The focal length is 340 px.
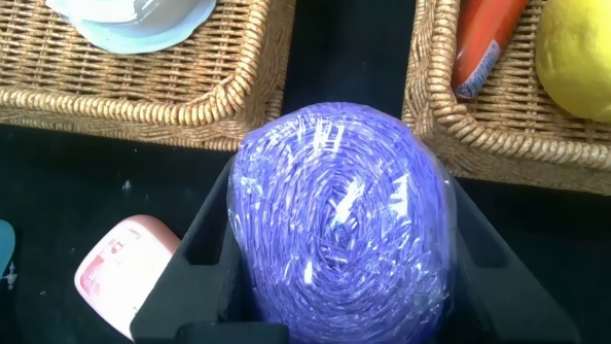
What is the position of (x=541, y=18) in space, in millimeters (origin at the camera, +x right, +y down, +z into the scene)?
(121, -79, 170)

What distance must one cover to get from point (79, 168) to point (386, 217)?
0.659ft

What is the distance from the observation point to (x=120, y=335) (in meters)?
0.190

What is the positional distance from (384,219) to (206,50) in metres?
0.168

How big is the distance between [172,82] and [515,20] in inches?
7.58

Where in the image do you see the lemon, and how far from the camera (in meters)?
(592, 49), 0.138 meters

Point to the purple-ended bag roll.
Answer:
[340,225]

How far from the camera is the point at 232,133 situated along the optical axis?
174 mm

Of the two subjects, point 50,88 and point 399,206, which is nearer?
point 399,206

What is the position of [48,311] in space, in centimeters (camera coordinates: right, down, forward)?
(-15.2, 8.3, 19.6)

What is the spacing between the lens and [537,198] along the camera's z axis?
0.179 m

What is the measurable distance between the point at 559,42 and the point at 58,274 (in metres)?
0.296

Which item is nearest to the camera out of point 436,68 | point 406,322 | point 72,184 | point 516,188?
point 406,322

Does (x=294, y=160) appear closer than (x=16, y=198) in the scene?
Yes

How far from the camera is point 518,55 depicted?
18.7cm

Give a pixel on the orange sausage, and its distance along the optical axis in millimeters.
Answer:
(490, 29), 164 millimeters

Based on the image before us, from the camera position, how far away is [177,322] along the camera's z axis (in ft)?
0.235

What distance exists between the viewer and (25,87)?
0.689 ft

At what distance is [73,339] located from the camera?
7.57 inches

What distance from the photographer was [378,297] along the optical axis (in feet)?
0.270
